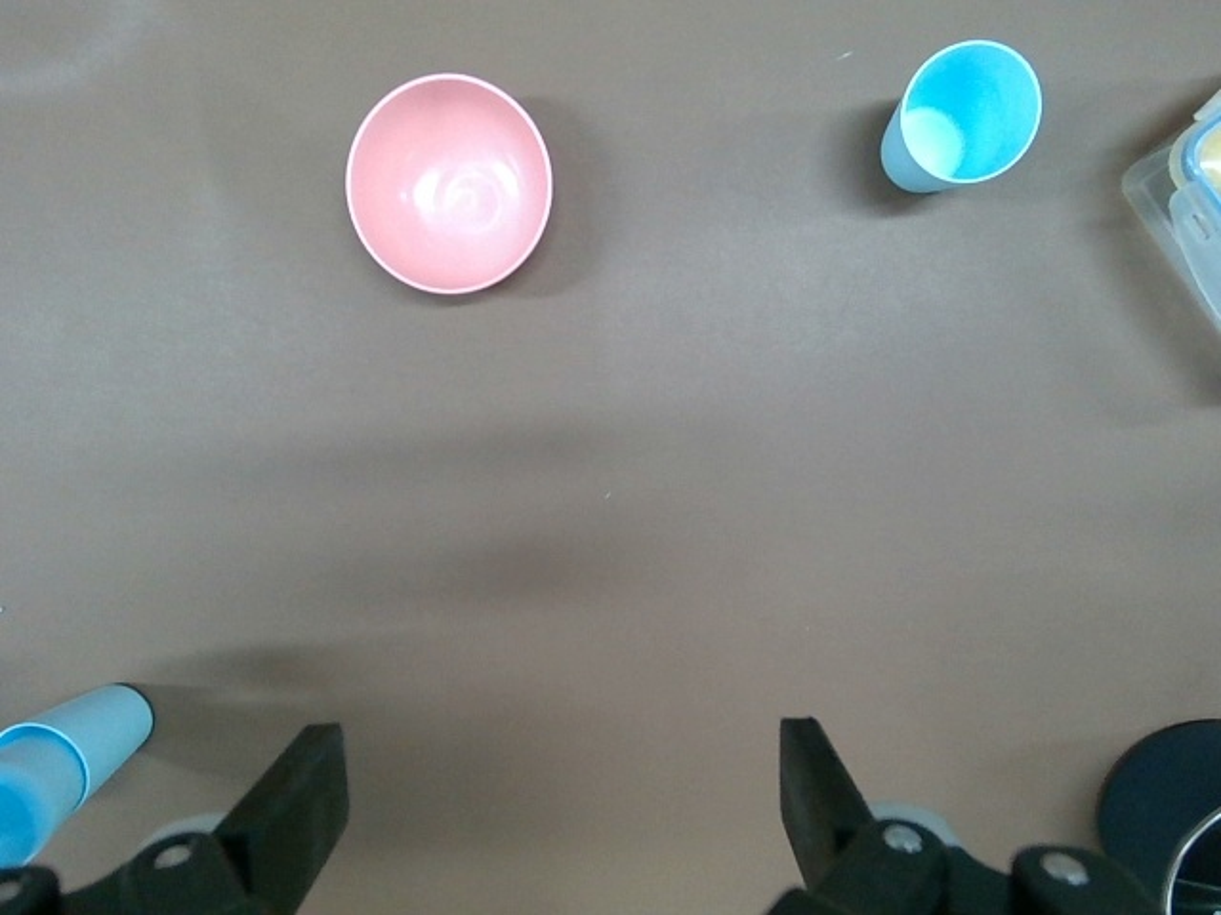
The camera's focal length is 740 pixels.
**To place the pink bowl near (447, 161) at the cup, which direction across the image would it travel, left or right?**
Right

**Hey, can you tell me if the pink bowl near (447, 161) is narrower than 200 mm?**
Yes

